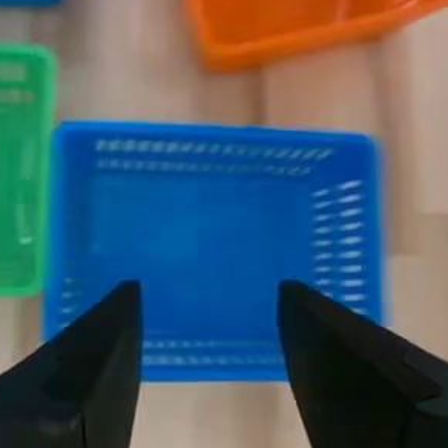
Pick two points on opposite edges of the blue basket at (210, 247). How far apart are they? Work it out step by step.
True size ≈ 14.9 cm
Edge pixels: (51, 248), (383, 259)
Apparent size = √((383 - 51)² + (259 - 248)²) = 332 px
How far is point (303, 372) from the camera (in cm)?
9.1
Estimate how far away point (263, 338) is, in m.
0.270
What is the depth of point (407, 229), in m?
0.285
